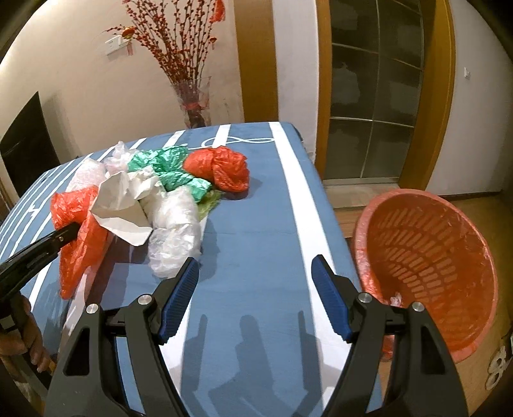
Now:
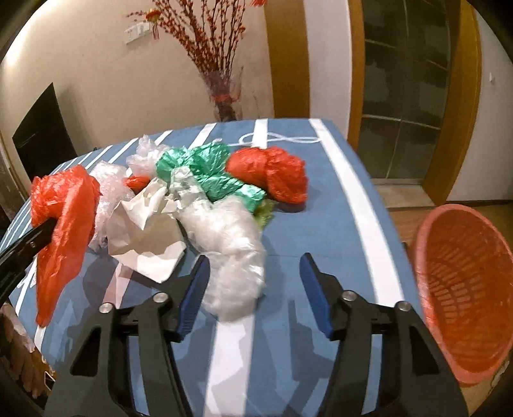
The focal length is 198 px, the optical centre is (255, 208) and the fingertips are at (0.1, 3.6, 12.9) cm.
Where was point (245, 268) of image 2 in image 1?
[180, 237]
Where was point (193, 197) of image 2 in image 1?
[154, 189]
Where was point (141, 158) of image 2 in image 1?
[115, 160]
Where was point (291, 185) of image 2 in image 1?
[233, 177]
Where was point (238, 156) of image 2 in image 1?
[192, 155]
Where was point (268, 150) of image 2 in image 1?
[216, 149]
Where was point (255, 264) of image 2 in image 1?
[187, 234]
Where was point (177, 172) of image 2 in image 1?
[143, 171]
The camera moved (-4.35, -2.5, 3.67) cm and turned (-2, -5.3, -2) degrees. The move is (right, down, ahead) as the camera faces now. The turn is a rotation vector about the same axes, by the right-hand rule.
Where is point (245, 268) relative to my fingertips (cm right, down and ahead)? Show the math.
Same point in image 1: (180, 237)
Lens distortion: too large to triangulate
Depth by eye ~ 13.6 cm
Right of the camera ~ -0.7 cm
Down from the camera ~ 4.3 cm
Offset = (right, down, depth) - fingertips = (-0.7, 4.3, 13.6) - (0.1, 3.6, 12.9) = (-0.8, 0.7, 0.7) cm
Is that point where the fingertips would close? yes
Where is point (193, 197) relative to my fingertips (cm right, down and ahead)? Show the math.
Same point in image 1: (154, 189)
Lens distortion: too large to triangulate
Depth by eye ~ 18.1 cm
Right of the camera ~ -5.9 cm
Down from the camera ~ -1.1 cm
Offset = (right, down, depth) - fingertips = (-5.9, -1.1, 18.1) - (0.1, 3.6, 12.9) = (-6.0, -4.7, 5.2) cm
Is that point where the fingertips would close? no
